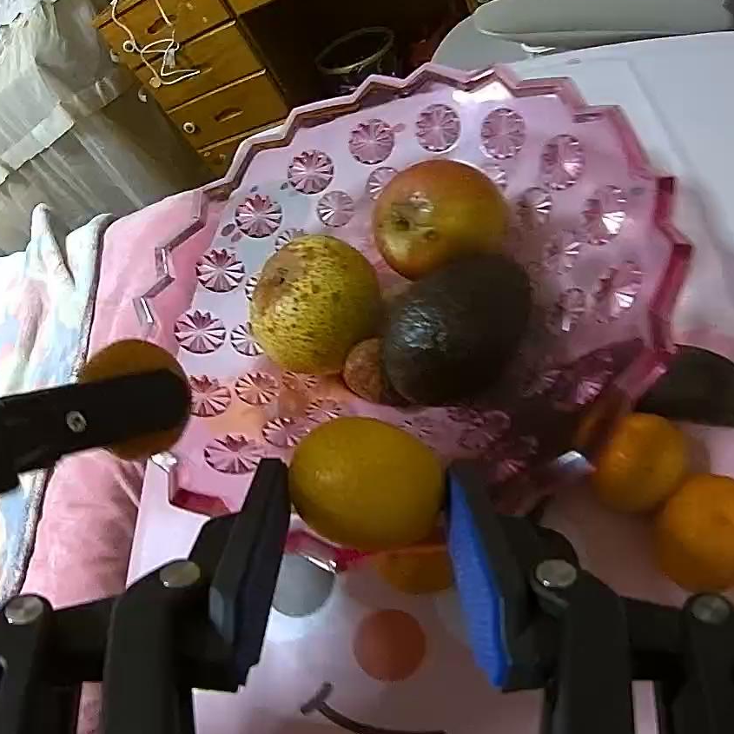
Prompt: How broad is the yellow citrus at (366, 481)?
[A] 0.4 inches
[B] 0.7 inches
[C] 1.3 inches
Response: [C]

